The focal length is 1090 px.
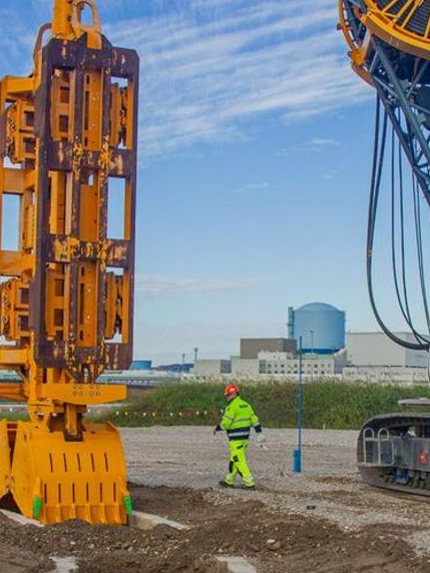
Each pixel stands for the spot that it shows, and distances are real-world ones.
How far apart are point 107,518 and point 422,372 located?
48.7 m

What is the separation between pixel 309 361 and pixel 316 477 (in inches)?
1823

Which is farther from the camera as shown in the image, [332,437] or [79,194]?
[332,437]

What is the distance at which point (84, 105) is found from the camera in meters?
12.0

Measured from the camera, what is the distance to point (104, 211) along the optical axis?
38.9 feet

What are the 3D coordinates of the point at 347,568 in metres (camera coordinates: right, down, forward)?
(1.10, 2.34, 8.93)

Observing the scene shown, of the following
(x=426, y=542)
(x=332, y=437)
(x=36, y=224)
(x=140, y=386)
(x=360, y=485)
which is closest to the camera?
(x=426, y=542)

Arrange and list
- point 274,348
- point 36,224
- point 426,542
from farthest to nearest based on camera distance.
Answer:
point 274,348, point 36,224, point 426,542

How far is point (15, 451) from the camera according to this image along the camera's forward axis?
12.2 m

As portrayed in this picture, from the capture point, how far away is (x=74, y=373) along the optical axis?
11.7 m

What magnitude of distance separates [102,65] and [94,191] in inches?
54.8

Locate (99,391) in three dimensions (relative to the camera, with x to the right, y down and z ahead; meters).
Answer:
(-1.23, 1.12, 11.65)

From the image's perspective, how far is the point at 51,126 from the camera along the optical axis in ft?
39.0

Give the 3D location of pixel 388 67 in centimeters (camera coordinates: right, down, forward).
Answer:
(289, -365, 1818)

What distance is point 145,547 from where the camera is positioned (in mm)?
10663

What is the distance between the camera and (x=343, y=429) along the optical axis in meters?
35.8

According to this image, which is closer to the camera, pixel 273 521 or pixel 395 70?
pixel 273 521

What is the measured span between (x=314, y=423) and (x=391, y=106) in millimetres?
20051

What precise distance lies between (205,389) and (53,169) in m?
29.1

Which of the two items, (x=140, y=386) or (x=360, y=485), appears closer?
(x=360, y=485)

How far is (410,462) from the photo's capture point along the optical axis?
55.3 feet

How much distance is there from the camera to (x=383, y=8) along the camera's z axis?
17855 millimetres

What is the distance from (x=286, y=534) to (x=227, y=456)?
39.8 feet
